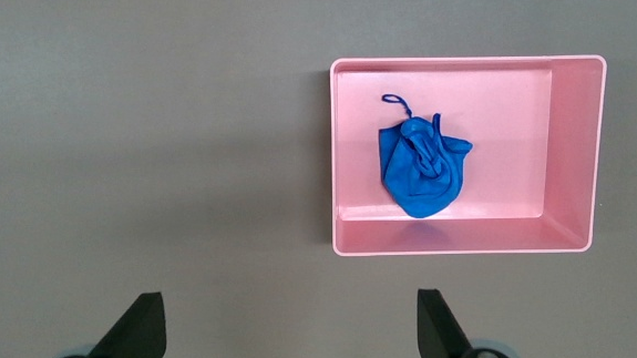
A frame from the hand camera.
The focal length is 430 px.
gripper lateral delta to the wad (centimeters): 15 right
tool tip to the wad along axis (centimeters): 40
